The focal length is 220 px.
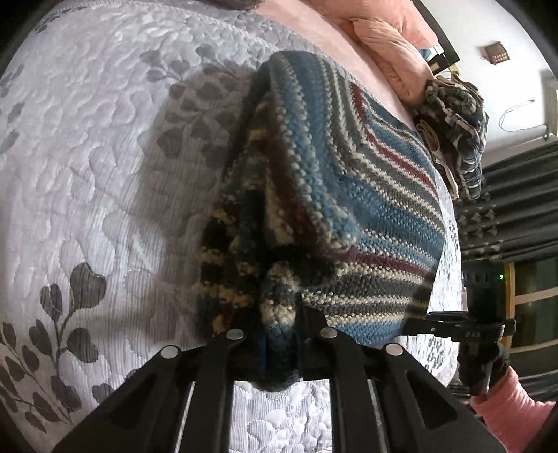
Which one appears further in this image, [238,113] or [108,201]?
[238,113]

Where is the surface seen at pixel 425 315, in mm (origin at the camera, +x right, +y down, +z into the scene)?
(177, 95, 200)

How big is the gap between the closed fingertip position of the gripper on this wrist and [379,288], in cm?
7.7

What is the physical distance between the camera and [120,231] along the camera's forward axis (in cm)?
9.7

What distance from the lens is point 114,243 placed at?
0.094 meters

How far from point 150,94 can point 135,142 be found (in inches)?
1.98

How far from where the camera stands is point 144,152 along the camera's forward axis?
0.369 feet

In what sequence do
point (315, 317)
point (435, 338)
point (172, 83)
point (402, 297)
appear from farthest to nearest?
point (435, 338), point (402, 297), point (172, 83), point (315, 317)

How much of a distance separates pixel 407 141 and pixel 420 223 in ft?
0.343

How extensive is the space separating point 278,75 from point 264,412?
9.58 inches

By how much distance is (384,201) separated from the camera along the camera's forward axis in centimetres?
14.5

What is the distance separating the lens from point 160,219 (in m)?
0.113

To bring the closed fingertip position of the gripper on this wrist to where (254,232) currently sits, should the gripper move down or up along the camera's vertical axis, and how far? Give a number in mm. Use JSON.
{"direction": "up", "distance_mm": 37}

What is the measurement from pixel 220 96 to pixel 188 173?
8.7cm

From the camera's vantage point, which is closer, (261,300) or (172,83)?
(261,300)

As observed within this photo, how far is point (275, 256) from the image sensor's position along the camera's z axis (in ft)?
0.346

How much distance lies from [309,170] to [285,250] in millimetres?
40

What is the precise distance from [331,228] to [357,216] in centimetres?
4.3

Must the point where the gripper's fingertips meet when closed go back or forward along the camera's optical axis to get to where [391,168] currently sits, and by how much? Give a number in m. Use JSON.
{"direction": "forward", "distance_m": 0.030}

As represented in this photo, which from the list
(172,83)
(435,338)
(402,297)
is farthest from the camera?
(435,338)

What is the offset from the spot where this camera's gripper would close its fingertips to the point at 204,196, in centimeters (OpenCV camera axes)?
(-4.8, -6.1, 0.2)

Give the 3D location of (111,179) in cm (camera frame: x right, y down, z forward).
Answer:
(-10.2, -3.5, 9.8)

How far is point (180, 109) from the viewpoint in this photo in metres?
0.132

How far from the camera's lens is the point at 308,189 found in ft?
0.308

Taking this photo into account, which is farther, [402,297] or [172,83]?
[402,297]

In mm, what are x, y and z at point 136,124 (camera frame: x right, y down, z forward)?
(-100, -79, 111)

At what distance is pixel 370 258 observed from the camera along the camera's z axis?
0.452ft
